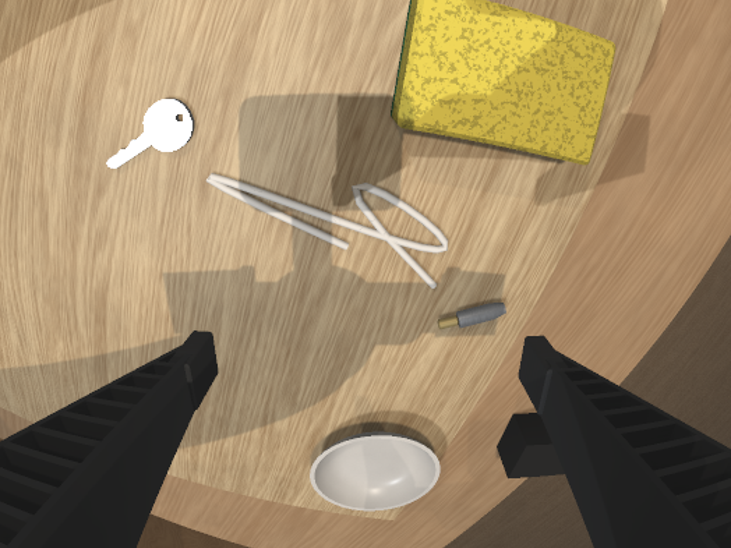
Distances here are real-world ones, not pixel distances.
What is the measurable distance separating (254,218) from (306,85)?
0.07 m

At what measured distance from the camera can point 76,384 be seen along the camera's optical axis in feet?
0.81

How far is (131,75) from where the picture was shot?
0.547 ft

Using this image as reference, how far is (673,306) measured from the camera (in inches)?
9.62

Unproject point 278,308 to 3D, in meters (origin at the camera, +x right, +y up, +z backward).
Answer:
(-0.045, -0.018, -0.225)

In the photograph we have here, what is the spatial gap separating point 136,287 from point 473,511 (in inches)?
12.33

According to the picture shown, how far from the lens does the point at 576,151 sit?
0.16 meters

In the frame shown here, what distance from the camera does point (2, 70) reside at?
155 millimetres

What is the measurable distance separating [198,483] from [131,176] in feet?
0.77

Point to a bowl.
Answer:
[374, 472]

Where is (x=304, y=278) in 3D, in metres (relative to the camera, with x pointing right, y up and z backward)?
(-0.030, -0.002, -0.218)

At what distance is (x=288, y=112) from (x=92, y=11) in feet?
0.36

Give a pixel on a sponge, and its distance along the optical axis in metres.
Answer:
(501, 77), 0.150 metres

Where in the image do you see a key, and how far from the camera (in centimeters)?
(159, 130), 17.6 centimeters

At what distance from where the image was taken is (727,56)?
169 millimetres

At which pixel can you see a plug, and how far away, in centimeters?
(473, 315), 22.3 centimeters

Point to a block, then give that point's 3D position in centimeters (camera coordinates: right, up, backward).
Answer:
(528, 448), at (10.2, -11.1, -25.0)

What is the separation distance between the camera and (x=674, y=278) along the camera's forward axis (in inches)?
9.22

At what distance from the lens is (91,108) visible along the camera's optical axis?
6.75 inches
